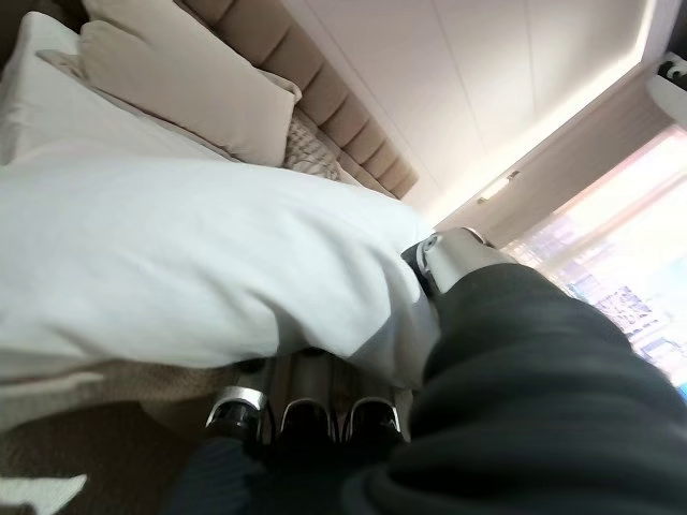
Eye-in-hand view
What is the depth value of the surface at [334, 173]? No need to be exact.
130 centimetres.
